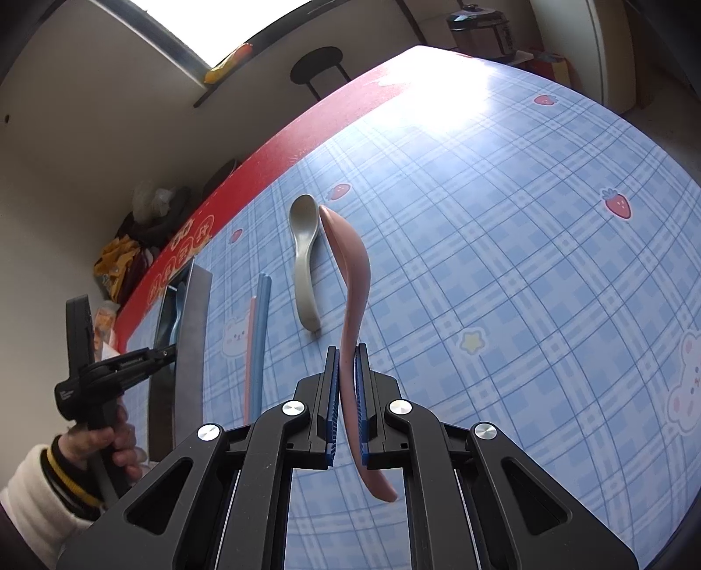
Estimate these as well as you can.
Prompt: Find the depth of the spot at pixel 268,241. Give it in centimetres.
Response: The camera is 31.6 centimetres from the spot at pixel 268,241.

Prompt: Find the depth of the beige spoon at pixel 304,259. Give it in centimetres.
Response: The camera is 23.5 centimetres from the beige spoon at pixel 304,259.

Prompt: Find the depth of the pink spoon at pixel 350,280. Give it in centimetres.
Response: The camera is 11.8 centimetres from the pink spoon at pixel 350,280.

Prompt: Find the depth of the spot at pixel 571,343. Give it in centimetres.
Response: The camera is 11.4 centimetres from the spot at pixel 571,343.

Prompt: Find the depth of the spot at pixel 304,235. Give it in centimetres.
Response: The camera is 26.2 centimetres from the spot at pixel 304,235.

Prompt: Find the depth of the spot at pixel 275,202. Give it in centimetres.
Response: The camera is 35.1 centimetres from the spot at pixel 275,202.

